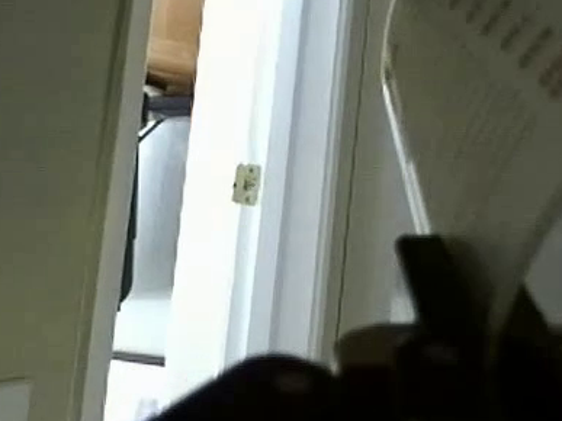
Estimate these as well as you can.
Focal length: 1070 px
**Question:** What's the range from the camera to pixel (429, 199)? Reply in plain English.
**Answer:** It's about 16.4 cm away.

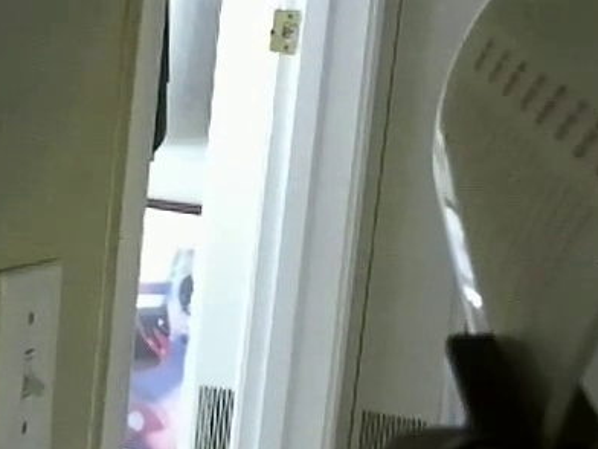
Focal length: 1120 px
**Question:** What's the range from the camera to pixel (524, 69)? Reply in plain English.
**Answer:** It's about 16.7 cm away.

